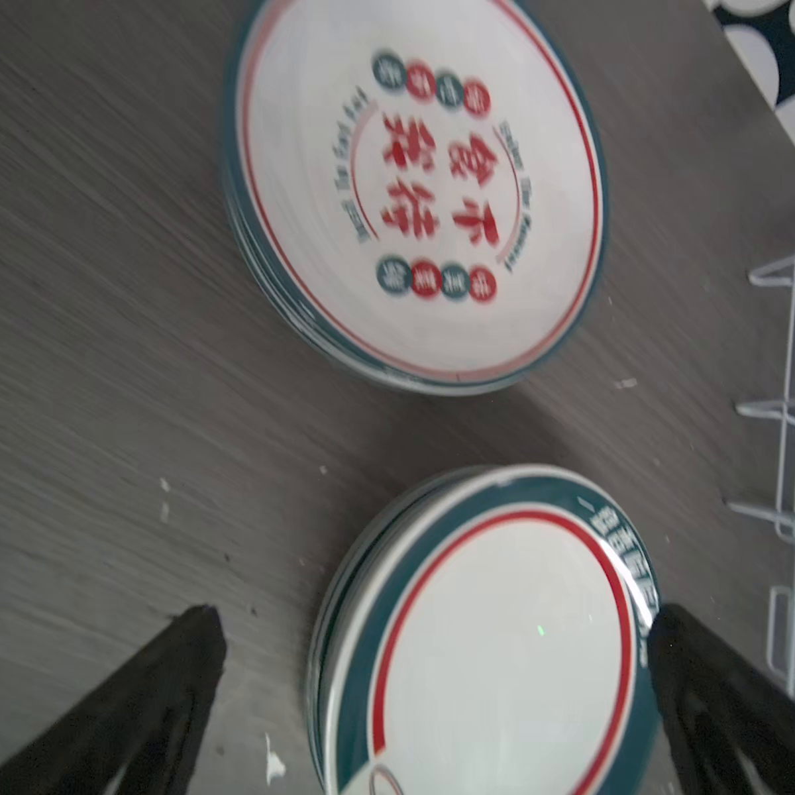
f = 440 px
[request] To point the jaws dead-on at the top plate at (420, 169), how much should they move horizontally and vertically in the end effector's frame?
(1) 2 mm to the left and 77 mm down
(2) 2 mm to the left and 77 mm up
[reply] (2)
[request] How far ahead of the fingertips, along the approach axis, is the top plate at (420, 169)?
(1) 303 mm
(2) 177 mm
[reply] (2)
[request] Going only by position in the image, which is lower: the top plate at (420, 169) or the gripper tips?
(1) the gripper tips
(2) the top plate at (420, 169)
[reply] (1)
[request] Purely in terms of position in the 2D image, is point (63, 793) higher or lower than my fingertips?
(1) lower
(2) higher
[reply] (1)
